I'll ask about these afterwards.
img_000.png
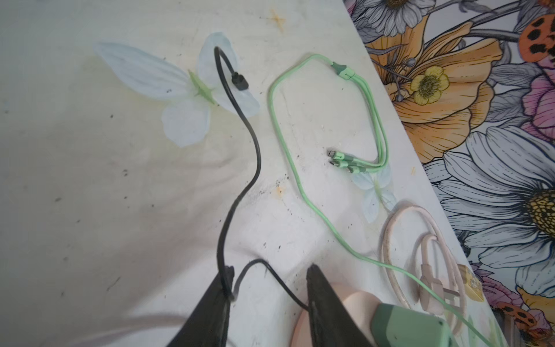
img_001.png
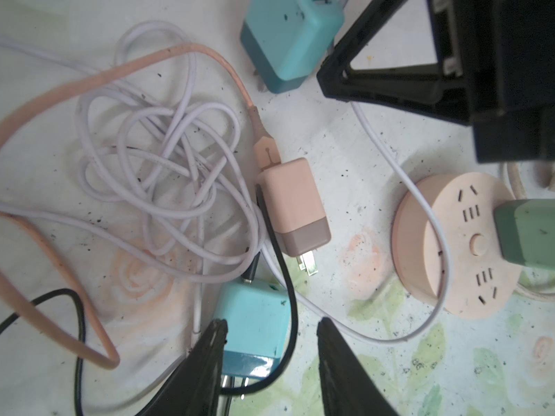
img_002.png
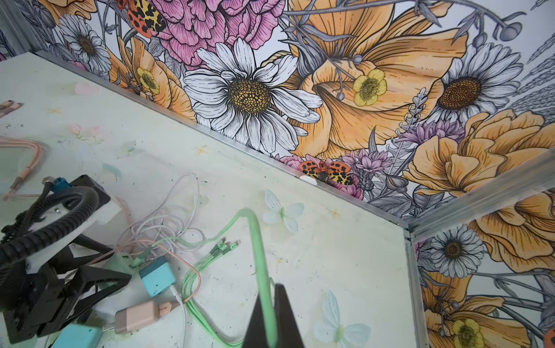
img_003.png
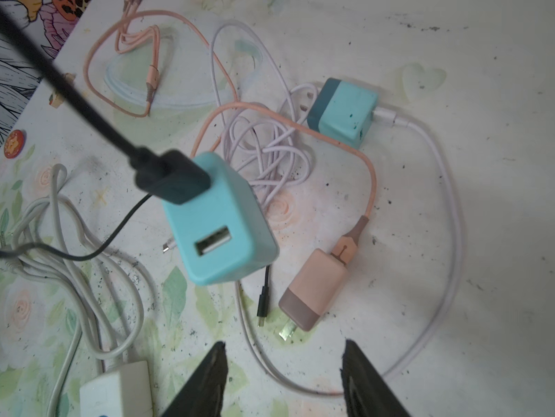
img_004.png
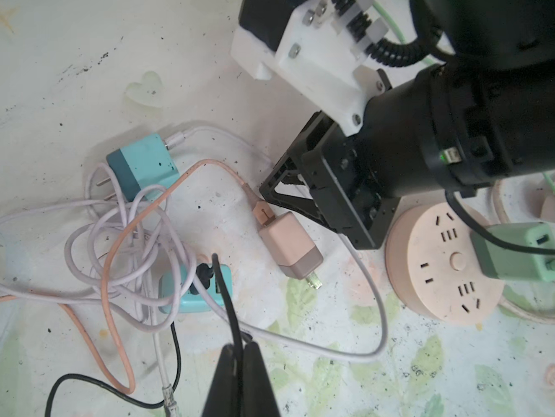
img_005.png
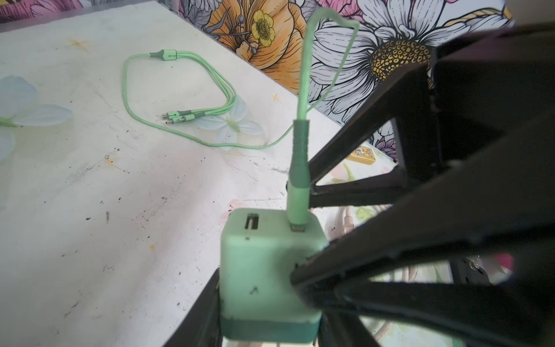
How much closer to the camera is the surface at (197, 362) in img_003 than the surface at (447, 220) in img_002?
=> 29.3 cm
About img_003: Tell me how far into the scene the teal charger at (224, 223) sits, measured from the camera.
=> 7.6 cm
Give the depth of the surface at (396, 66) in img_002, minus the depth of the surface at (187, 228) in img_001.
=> 18.8 cm
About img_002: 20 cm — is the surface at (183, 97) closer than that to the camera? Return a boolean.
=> false
